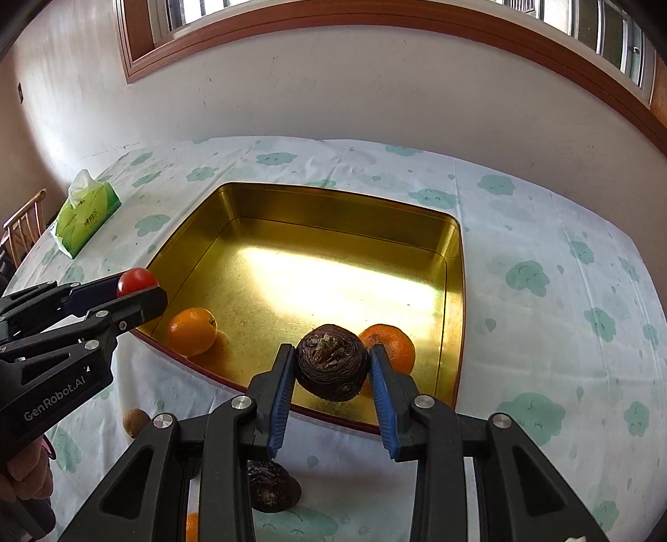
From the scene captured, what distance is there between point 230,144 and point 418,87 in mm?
373

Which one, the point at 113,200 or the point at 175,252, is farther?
the point at 113,200

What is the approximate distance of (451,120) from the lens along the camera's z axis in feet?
1.388

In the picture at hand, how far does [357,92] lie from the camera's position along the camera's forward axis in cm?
44.5

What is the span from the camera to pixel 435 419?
0.216ft

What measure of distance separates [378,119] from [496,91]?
25.3 cm

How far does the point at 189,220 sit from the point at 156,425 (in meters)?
0.204

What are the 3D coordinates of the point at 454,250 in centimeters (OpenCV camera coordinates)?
(10.0, -1.8, 20.3)

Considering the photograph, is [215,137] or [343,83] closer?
[343,83]

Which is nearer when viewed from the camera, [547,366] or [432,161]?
[547,366]

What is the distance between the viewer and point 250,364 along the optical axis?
7.11 inches

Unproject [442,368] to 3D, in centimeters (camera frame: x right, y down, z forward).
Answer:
(7.7, 6.8, 16.8)

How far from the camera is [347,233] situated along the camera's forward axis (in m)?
0.263

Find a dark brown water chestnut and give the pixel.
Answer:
(332, 362)

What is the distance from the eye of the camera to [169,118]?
0.596 meters

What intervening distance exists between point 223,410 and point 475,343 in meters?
0.187

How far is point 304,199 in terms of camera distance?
24.8cm

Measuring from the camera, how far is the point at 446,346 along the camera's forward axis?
17.6 centimetres
